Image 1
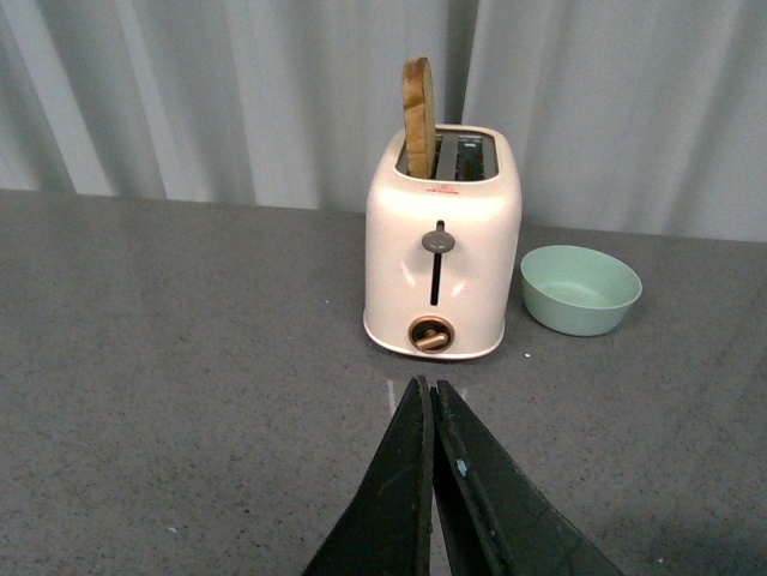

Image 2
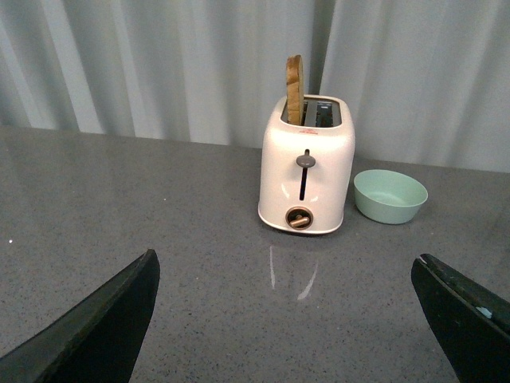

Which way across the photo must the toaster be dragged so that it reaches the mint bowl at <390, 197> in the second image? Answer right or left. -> right
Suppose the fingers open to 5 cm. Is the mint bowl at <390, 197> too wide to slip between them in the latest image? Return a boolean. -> True
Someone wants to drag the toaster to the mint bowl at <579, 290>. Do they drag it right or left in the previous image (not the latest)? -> right
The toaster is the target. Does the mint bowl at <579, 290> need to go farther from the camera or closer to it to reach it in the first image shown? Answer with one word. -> closer
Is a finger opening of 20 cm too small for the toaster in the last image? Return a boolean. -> False
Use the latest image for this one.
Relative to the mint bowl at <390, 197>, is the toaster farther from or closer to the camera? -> closer
